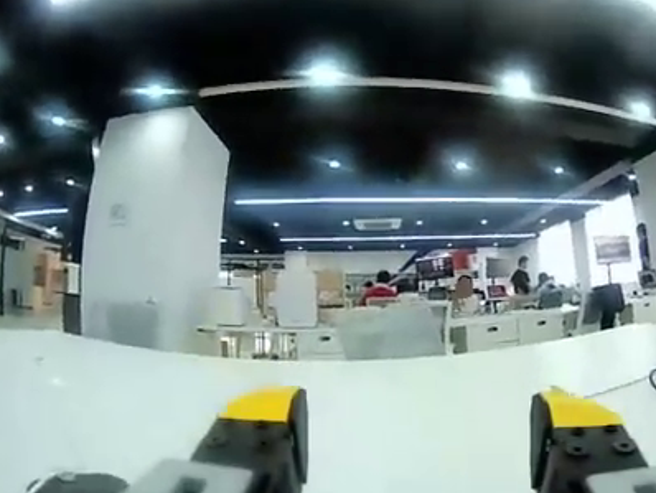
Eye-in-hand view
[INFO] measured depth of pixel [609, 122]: 3.0m
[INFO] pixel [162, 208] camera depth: 2.5m
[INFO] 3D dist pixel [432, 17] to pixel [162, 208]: 2.6m
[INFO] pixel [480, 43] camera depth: 2.3m
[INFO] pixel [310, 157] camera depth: 4.6m
